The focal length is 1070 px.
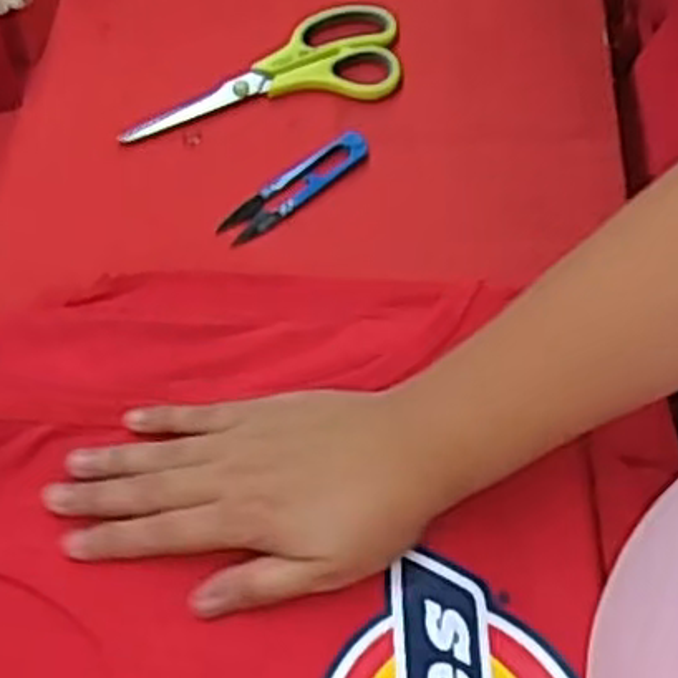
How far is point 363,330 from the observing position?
0.580 meters

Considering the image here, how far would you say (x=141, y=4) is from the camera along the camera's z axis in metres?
0.688

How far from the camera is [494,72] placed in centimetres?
67.7

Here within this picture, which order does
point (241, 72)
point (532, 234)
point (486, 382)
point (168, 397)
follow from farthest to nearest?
point (241, 72) > point (532, 234) > point (168, 397) > point (486, 382)

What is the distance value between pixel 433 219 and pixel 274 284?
10.3 centimetres

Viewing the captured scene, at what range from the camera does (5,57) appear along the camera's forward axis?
25.49 inches

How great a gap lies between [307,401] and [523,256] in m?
0.165

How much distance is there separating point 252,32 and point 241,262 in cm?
17.9

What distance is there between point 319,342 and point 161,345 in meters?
0.085

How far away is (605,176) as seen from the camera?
0.635 meters

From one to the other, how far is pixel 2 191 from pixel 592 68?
1.206ft

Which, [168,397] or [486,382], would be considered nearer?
[486,382]

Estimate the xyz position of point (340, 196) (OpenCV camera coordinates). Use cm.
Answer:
(0.1, -8.4, 63.8)

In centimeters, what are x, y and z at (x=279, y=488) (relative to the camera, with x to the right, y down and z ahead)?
(-2.8, 7.0, 50.8)

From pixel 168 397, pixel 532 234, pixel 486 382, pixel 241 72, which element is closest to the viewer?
pixel 486 382

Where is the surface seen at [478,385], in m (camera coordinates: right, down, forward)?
(0.060, 0.020, 0.478)

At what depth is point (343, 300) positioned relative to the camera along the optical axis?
1.970ft

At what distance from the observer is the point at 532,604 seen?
51.9 cm

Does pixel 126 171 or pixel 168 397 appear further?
pixel 126 171

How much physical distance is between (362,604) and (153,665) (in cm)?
10.3

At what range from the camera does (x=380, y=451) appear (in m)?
0.499

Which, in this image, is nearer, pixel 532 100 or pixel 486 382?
pixel 486 382

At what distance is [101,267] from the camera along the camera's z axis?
63.5cm
